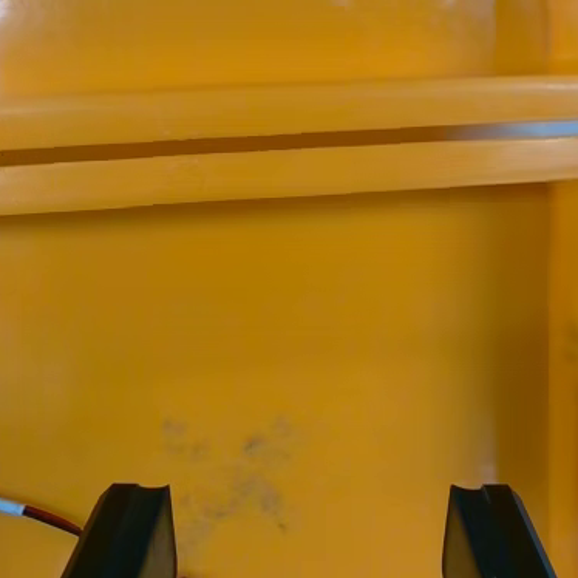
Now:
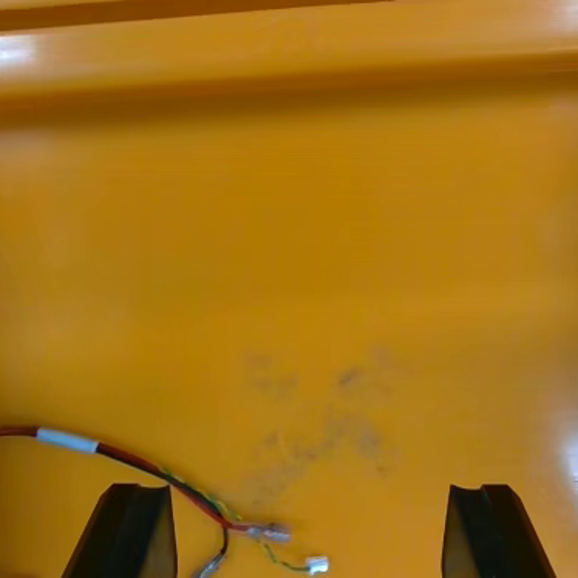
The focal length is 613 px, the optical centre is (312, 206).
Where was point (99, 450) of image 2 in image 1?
[26, 513]
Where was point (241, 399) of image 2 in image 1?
[157, 463]
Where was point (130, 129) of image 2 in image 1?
[64, 229]
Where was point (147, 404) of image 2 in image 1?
[72, 469]
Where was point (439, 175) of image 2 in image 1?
[327, 269]
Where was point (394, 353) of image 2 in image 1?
[291, 421]
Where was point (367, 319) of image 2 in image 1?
[267, 391]
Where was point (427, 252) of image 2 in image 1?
[317, 334]
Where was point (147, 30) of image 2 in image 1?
[74, 171]
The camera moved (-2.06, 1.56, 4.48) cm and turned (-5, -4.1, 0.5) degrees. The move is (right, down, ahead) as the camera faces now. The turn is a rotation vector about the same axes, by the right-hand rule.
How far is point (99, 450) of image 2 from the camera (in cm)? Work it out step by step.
In image 1: (26, 513)
Lens distortion: small
Corrected for the turn = (26, 513) rotated by (5, 4.1, -0.5) degrees = (90, 443)
Disparity in x = 90 - 99 = -9 px, too small to triangulate
Depth ≈ 23.7 cm
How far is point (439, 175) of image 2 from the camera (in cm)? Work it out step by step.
In image 1: (327, 269)
Lens distortion: small
Corrected for the turn = (327, 269) rotated by (5, 4.1, -0.5) degrees = (371, 215)
Disparity in x = 371 - 439 = -68 px
Pixels from centre = 371 - 312 = 59 px
Depth = (focal length * move right - pixels from centre * move ahead) / disparity = (613 * (-2.06) - 59 * 4.48) / (-68) = (-1262.78 - 264.32) / (-68) = -1527.1 / (-68) = 22.5 cm
